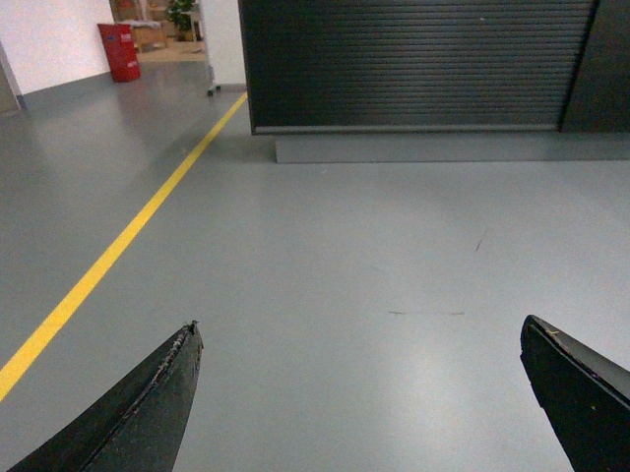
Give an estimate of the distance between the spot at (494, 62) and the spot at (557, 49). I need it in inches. I get 9.5 in.
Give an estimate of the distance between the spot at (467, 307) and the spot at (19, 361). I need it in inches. I get 39.6 in.
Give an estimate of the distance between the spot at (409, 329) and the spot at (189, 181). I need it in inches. I get 46.1 in.
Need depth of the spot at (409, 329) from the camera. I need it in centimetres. Depth: 89.9 cm.
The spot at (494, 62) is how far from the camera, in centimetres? Its depth is about 155.6 cm.
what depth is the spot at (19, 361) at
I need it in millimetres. Approximately 832 mm.
